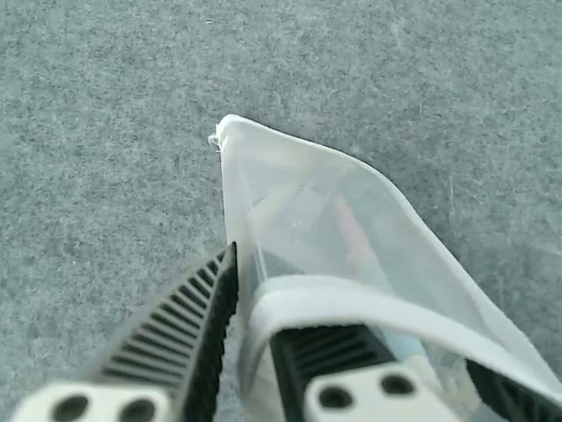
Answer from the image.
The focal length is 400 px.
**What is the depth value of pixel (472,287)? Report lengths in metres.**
0.270

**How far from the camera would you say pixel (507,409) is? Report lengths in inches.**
3.4

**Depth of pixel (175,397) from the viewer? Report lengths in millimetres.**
74

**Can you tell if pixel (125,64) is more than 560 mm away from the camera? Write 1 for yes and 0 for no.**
0

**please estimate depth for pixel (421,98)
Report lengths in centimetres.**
30.7

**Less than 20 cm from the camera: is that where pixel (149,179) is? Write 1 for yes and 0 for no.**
0

